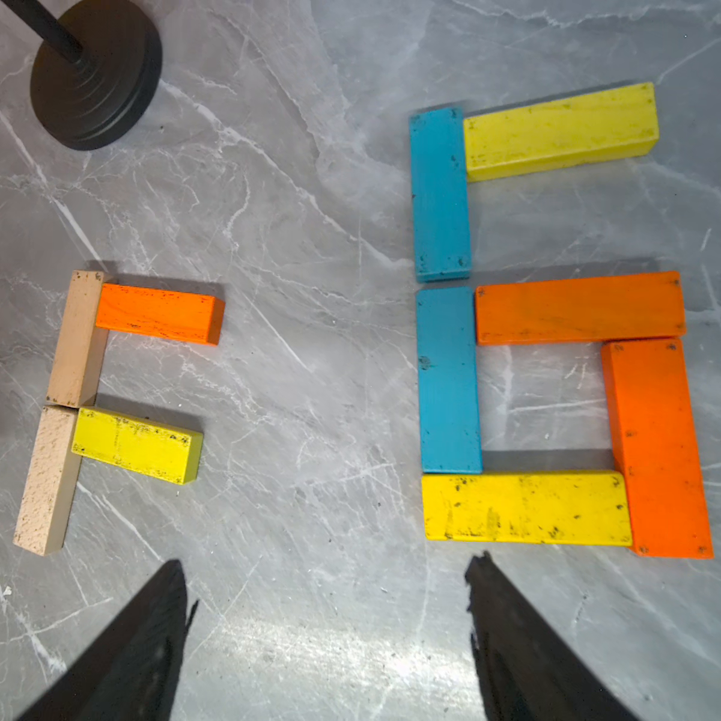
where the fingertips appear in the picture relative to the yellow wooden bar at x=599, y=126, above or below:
below
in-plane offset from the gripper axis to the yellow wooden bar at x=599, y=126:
right 13.7 centimetres, up 9.2 centimetres
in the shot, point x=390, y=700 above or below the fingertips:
below
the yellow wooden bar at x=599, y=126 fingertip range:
23.8 centimetres
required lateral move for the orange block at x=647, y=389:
right
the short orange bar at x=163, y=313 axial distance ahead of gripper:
18.5 centimetres
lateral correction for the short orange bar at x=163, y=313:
left
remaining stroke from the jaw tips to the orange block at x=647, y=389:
9.9 centimetres
